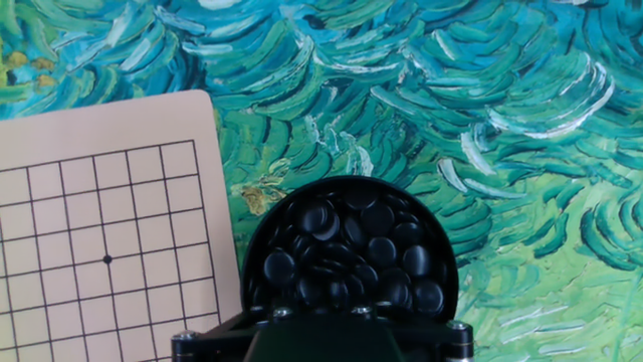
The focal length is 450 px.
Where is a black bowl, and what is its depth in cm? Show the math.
Position in the image: (349, 247)
Edge pixels: (251, 240), (452, 252)
Size in pixels = sqrt((452 - 251)^2 + (252 - 240)^2) = 201 px
Real size: about 12.2 cm
Distance from the camera = focal length * real size / size in pixels = 450 * 12.2 / 201 = 27.3 cm
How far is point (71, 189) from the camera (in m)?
0.31
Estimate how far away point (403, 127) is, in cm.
32.1
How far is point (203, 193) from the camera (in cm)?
31.6
